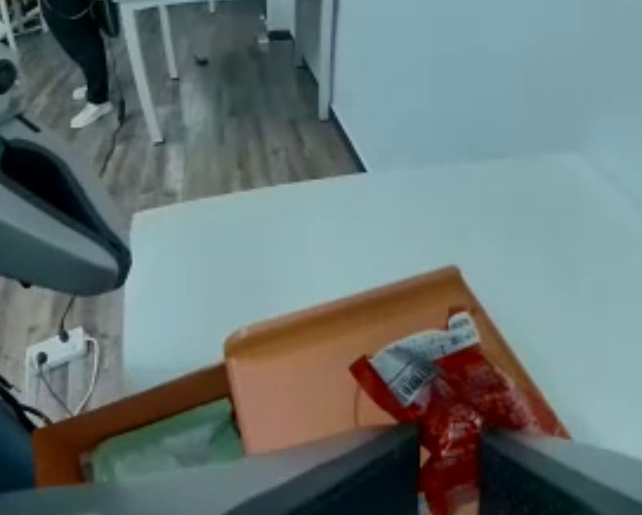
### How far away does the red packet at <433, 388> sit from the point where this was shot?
~10.9 cm

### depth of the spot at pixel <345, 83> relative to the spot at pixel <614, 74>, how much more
~134.5 cm

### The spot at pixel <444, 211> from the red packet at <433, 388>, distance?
~28.0 cm

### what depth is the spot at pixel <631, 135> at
~35.5 cm

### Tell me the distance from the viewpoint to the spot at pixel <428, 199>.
~37.0 cm

